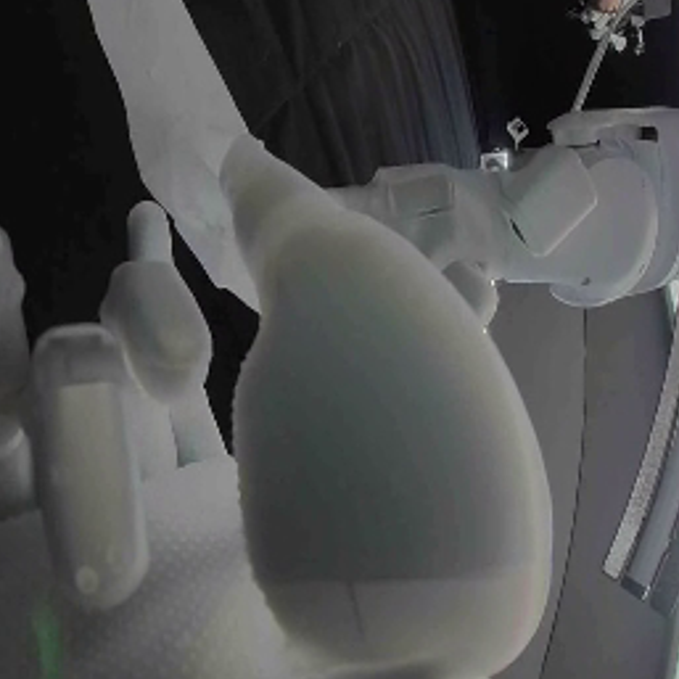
Operator: Find the distance between the surface at column 384, row 141 and the camera. Answer in cm. Use a full sentence.
Robot: From where the picture was taken, the surface at column 384, row 141 is about 116.1 cm away.
Operator: what depth is the surface at column 38, row 196 at
Answer in cm. Use a full sentence.
Robot: From the viewpoint of this photo, the surface at column 38, row 196 is 31.8 cm away.
Operator: Looking at this photo, is the surface at column 535, row 310 farther from the camera than the surface at column 30, row 48?
Robot: yes
Operator: How far is the surface at column 476, row 83 located from the surface at column 305, row 46, in cm? Use a full sentence.
Robot: A straight line from the surface at column 476, row 83 to the surface at column 305, row 46 would be 241.4 cm long.
Operator: Need depth of the surface at column 305, row 46 from the camera. Answer in cm. Use a full sentence.
Robot: In camera coordinates, the surface at column 305, row 46 has a depth of 75.5 cm.
